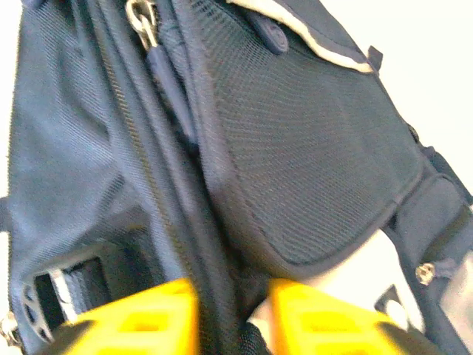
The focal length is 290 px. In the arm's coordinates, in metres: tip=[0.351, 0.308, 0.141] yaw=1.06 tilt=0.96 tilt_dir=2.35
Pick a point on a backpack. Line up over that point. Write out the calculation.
Backpack: at (222, 144)
Spot straight below the gripper: (238, 292)
Offset right in the picture ≈ -0.015 m
Offset up in the picture ≈ 0.037 m
Picture right, in the arm's axes = (cos(yaw), sin(yaw)) = (cos(1.06), sin(1.06)) = (0.489, 0.872)
Picture up, in the arm's axes = (-sin(yaw), cos(yaw)) = (-0.872, 0.489)
Move = offset right × picture right + offset up × picture up = -0.015 × (0.489, 0.872) + 0.037 × (-0.872, 0.489) = (-0.040, 0.005) m
New position = tip + move = (0.351, 0.308) + (-0.040, 0.005) = (0.311, 0.313) m
Length of the move = √((-0.040)² + 0.005²) = 0.040 m
Lined up already (within 0.02 m)? 0.040 ≥ 0.02, so no
